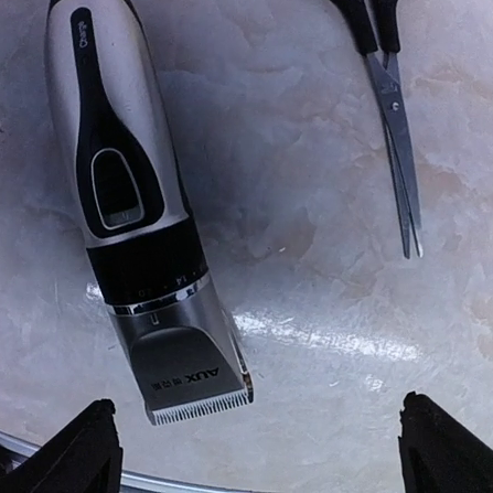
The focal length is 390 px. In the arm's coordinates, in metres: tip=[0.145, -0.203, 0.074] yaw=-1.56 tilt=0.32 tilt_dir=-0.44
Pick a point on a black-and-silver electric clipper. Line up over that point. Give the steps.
Black-and-silver electric clipper: pixel (177, 332)
Where the gripper would land: (240, 345)
Error right in the image ≈ -0.022 m
Error up in the image ≈ 0.013 m
Image right, in the arm's axes = (cos(yaw), sin(yaw)) = (cos(-1.56), sin(-1.56)) = (0.011, -1.000)
Image up, in the arm's axes = (-sin(yaw), cos(yaw)) = (1.000, 0.011)
Move = error right · image right + error up · image up = -0.022 · (0.011, -1.000) + 0.013 · (1.000, 0.011) = (0.013, 0.022) m
New position = tip + move = (0.145, -0.203) + (0.013, 0.022) = (0.158, -0.181) m
Length of the move = √(0.013² + 0.022²) = 0.026 m
Lined up before moving (within 0.02 m)? 0.026 ≥ 0.02, so no
